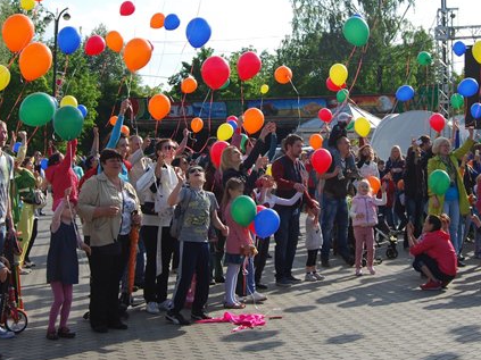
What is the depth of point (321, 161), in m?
11.484
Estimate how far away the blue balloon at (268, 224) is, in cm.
944.5
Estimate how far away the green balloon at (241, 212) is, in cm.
894.5
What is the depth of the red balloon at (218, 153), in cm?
1122.7
